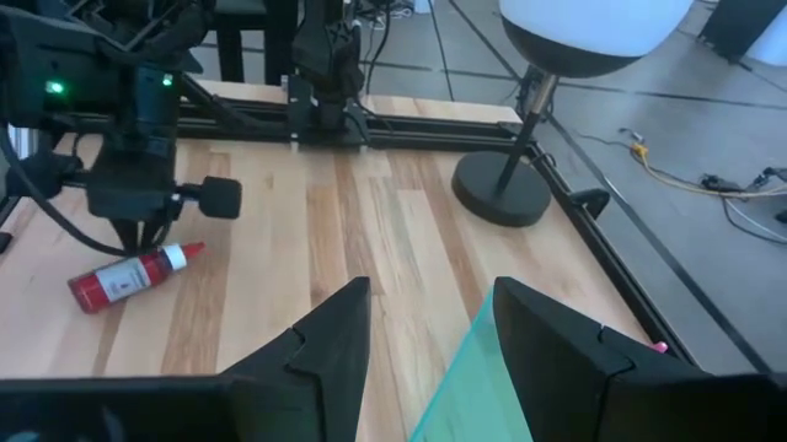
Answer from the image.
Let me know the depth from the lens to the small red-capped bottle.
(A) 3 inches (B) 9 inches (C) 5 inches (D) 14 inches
D
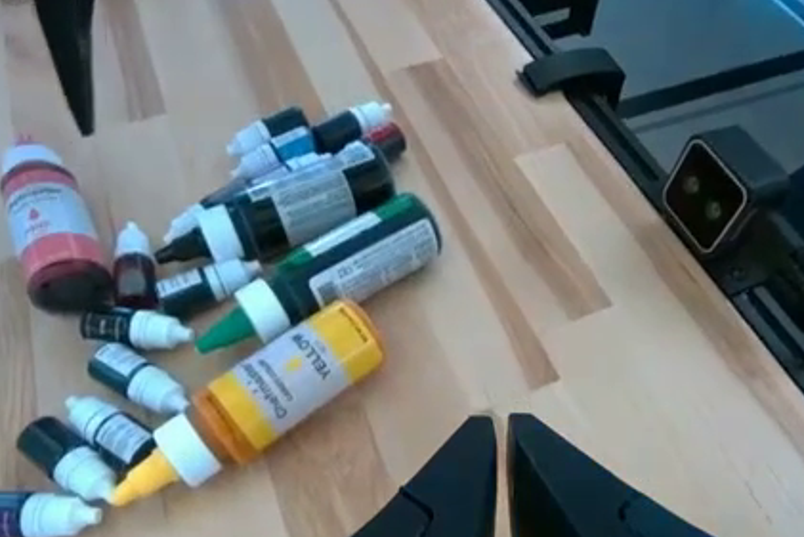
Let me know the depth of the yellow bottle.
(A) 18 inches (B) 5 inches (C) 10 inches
C
